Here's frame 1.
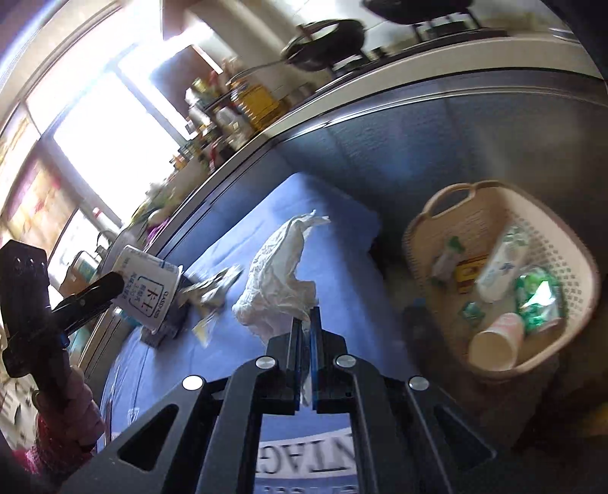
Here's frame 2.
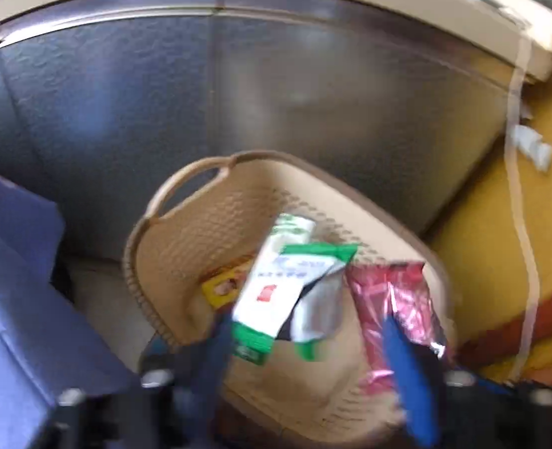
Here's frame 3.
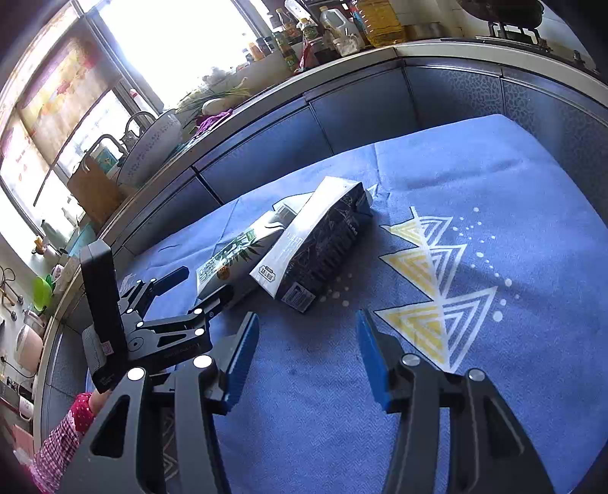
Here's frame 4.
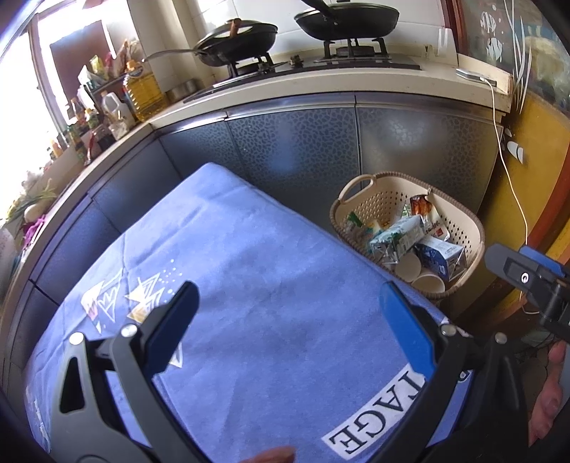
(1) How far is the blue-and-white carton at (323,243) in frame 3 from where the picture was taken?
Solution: About 19 cm.
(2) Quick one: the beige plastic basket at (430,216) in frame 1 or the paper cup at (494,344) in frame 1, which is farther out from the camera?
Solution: Probably the beige plastic basket.
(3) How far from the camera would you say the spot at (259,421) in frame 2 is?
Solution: About 19 cm from the camera.
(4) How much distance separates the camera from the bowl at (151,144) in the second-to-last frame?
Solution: I'd say 57 cm.
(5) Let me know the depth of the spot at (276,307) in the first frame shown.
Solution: 12 cm, roughly.
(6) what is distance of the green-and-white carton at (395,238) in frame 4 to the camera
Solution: It's 32 cm away.
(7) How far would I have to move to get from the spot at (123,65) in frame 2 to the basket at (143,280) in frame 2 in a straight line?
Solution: Around 25 cm.
